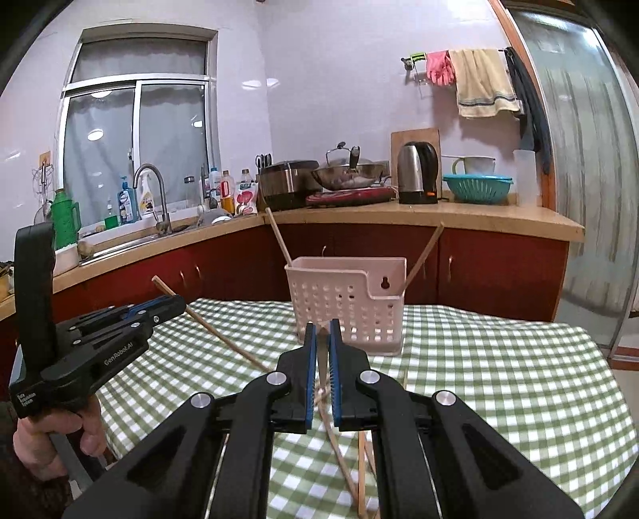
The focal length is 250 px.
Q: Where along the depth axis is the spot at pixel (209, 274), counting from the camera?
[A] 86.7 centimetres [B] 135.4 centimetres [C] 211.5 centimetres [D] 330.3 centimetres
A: A
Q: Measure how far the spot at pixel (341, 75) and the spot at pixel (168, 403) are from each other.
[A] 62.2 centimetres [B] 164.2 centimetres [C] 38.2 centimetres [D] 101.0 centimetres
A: B
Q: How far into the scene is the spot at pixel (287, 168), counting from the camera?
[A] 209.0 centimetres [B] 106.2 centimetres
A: B
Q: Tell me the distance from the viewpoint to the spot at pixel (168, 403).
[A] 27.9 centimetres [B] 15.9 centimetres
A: A
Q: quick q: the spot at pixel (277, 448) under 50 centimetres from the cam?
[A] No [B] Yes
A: B
